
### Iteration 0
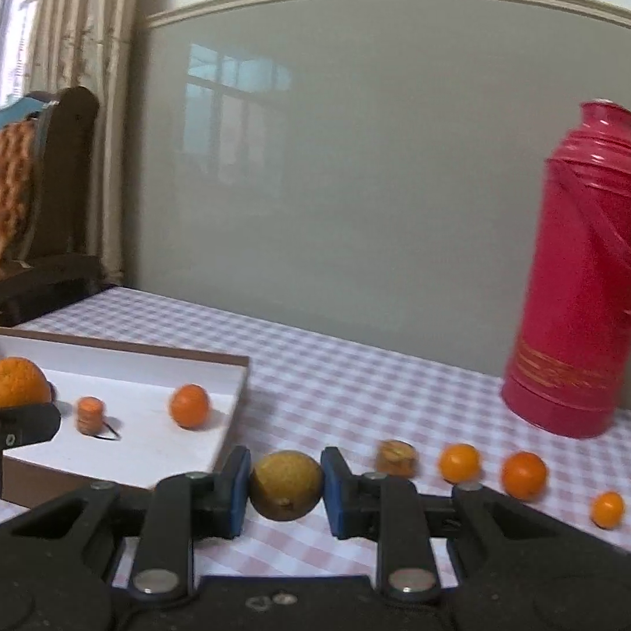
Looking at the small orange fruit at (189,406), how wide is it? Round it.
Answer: 4 centimetres
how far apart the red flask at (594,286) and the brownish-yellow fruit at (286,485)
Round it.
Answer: 39 centimetres

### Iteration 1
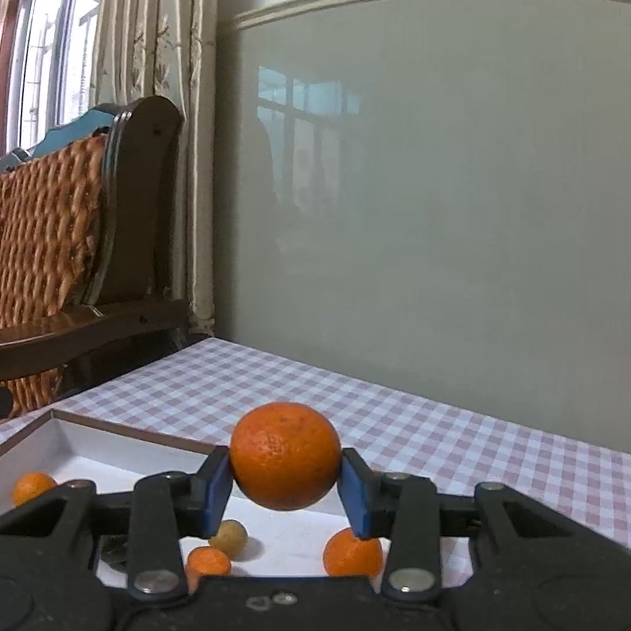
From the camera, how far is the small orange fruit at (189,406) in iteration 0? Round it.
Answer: 37 centimetres
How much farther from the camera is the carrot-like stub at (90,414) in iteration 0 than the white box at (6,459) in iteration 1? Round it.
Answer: 5 centimetres
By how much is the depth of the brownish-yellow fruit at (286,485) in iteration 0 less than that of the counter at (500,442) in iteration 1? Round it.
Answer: 29 centimetres
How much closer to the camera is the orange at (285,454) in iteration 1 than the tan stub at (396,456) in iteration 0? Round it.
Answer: 20 centimetres
